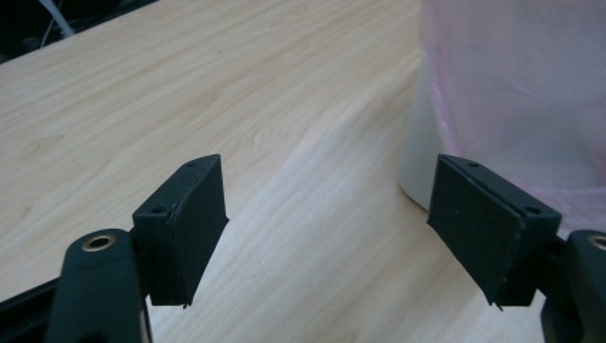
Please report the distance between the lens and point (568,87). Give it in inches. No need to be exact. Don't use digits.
four inches
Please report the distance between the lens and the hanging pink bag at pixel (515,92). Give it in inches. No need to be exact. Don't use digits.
five inches
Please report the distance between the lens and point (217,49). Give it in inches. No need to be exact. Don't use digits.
fourteen inches
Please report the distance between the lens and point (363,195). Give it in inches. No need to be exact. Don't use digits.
nine inches
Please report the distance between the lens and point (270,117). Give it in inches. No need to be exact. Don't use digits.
eleven inches
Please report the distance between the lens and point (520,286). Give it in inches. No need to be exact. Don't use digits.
three inches
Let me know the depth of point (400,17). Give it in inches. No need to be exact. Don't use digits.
fifteen inches
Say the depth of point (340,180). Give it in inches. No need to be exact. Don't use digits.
nine inches
